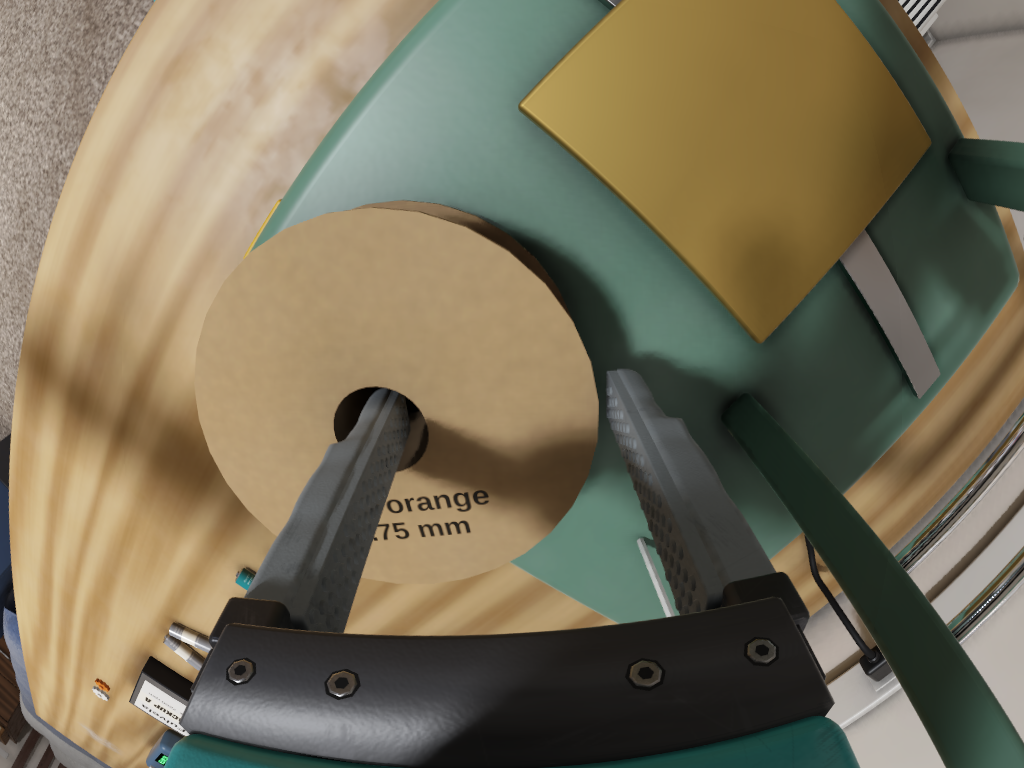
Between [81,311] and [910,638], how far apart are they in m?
0.439

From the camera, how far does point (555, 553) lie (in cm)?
24.3

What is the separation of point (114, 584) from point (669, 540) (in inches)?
20.72

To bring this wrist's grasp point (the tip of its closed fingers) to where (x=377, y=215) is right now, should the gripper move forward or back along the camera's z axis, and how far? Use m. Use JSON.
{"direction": "back", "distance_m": 0.039}

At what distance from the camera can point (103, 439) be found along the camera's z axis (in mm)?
286

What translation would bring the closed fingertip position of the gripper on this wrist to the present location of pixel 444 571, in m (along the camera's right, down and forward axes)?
(-0.024, 0.066, 0.012)

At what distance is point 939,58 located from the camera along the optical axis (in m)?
0.627

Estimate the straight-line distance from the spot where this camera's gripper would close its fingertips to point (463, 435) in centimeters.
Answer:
2.1

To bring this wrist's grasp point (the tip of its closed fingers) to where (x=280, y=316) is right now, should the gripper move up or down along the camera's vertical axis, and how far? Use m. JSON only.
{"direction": "up", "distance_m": 0.026}

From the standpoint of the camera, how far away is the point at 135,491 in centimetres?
30.5

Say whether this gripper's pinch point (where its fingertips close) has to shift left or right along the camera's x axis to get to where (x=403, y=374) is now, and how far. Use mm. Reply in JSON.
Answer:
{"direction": "left", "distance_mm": 31}

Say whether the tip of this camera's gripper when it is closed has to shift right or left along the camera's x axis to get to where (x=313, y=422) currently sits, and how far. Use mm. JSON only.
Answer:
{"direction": "left", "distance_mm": 63}

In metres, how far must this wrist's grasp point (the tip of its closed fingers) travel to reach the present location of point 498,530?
0.047

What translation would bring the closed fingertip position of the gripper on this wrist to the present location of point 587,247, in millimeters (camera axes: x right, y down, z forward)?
(31, -58, 14)

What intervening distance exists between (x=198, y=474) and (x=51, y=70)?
4.678 feet

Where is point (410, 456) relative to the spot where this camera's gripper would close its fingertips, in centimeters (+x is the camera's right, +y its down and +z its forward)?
(-3.3, 1.9, 0.1)

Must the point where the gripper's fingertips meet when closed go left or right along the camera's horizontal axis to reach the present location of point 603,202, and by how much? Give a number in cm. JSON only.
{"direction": "right", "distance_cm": 3.6}

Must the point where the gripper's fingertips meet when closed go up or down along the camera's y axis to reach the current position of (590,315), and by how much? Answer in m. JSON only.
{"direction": "up", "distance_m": 0.033}

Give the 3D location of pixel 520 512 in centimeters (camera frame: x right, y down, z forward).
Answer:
(0.3, 4.5, 16.9)

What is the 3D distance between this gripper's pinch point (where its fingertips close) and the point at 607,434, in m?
0.066
